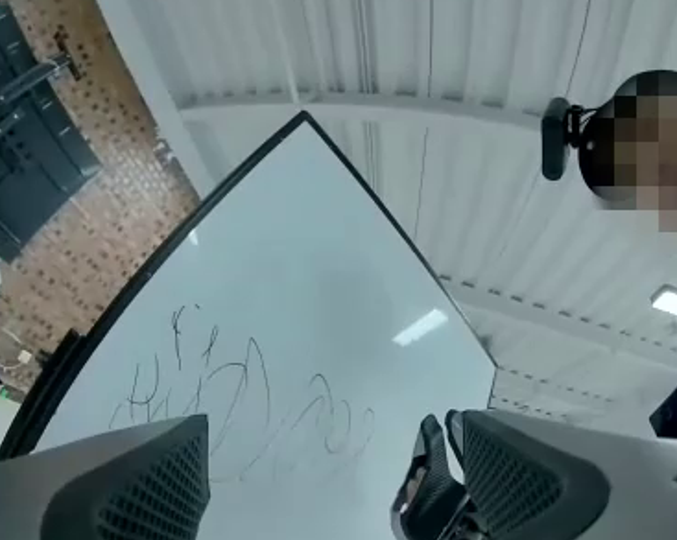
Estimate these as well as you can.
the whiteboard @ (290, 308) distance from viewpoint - 0.48 meters.
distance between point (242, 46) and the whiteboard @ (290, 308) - 2.13 meters.
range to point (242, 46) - 1.63 meters.
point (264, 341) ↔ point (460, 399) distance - 0.75 meters.
